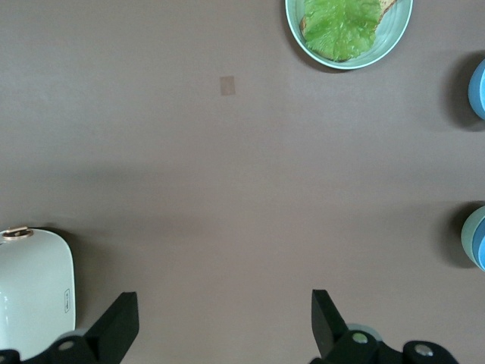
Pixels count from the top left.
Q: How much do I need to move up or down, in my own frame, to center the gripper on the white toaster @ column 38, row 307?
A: Offset is 138 millimeters down.
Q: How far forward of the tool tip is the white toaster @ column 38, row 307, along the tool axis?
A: 247 millimeters from the fingertips.
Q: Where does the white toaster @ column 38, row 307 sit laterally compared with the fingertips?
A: My estimate is 291 millimeters to the left.
